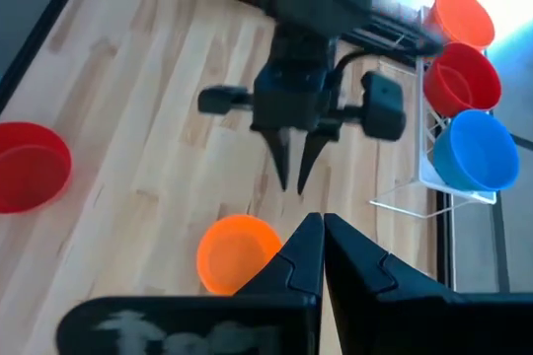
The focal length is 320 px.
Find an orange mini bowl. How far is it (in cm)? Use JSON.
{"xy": [240, 243], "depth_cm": 48.6}
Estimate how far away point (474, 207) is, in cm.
182.0
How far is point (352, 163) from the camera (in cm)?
60.2
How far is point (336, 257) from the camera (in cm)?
8.6
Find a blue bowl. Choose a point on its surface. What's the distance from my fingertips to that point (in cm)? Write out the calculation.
Where the fingertips would meet: at (330, 230), depth ≈ 10.9 cm
Blue bowl: at (475, 152), depth ≈ 48.9 cm
Forward = object depth - fingertip depth = 48.9 - 10.9 = 38.0 cm
Right of the fingertips ≈ 25.8 cm
Down from the fingertips ≈ -5.5 cm
Straight-line distance = √(forward² + right² + down²) = √(38.0² + 25.8² + (-5.5)²) = 46.3 cm
